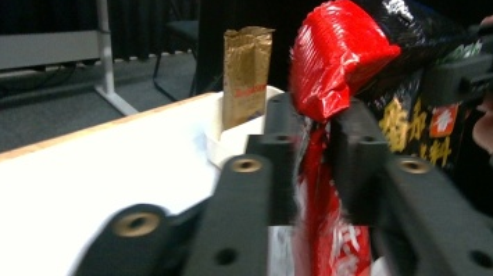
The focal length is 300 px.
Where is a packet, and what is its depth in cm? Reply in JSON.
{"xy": [247, 42], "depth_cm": 41.9}
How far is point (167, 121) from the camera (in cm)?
52.8
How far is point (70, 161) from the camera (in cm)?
39.7
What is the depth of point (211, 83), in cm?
164.1
